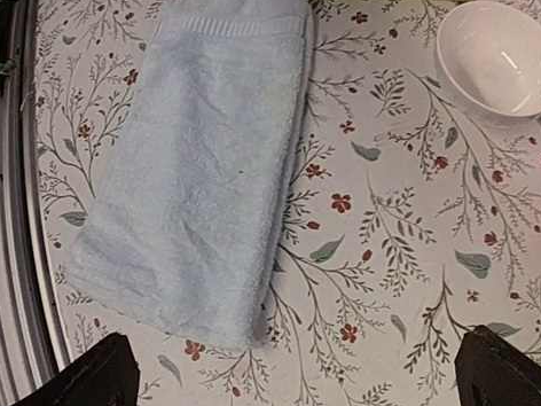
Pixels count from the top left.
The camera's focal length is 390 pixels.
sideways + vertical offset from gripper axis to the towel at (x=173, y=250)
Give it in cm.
Go 10 cm to the left and 12 cm down.
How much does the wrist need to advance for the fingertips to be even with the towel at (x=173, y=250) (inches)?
7 in or so.
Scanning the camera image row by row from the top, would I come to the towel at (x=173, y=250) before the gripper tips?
Yes.
